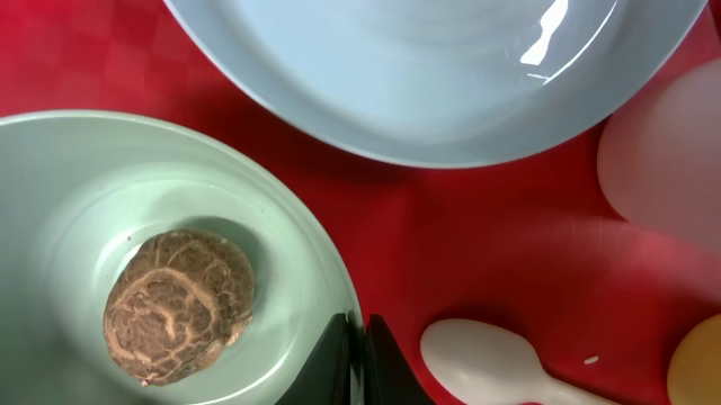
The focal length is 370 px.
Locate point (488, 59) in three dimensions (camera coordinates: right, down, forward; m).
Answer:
(0.045, -0.051, 0.128)

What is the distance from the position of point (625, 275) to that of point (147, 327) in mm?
177

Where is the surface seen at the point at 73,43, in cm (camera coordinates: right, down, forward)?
(-9.0, -5.0, 11.3)

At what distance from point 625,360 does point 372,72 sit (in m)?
0.162

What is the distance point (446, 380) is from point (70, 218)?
0.139 meters

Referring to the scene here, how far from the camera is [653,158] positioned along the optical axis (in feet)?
0.365

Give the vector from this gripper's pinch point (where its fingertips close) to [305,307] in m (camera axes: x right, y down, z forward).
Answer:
(-0.017, 0.001, 0.025)

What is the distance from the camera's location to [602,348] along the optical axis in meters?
0.155

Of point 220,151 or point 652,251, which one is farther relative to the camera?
point 652,251

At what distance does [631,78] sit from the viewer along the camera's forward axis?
0.120m

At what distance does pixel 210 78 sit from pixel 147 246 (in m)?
0.057

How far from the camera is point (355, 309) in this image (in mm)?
91

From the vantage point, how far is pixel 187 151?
0.098 meters

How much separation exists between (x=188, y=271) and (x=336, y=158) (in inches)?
2.33

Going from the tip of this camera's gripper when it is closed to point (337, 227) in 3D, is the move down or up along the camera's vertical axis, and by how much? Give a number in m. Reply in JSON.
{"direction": "up", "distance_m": 0.025}

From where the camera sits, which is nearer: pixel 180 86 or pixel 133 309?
pixel 133 309

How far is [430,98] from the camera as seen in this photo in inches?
5.06

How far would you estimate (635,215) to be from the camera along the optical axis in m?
0.132

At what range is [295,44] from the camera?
11.8 cm

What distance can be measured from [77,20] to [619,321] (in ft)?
0.749

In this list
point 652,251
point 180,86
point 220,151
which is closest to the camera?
point 220,151

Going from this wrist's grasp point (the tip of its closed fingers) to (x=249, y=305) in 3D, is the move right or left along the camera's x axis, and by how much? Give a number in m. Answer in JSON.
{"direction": "left", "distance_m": 0.035}

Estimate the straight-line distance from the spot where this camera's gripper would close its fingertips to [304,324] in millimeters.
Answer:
32

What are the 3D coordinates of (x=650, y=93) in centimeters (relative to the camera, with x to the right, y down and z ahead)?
(9.8, -3.7, 12.2)

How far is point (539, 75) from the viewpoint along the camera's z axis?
131mm

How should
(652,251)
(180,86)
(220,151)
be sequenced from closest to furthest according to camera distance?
(220,151), (180,86), (652,251)

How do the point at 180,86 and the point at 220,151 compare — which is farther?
the point at 180,86
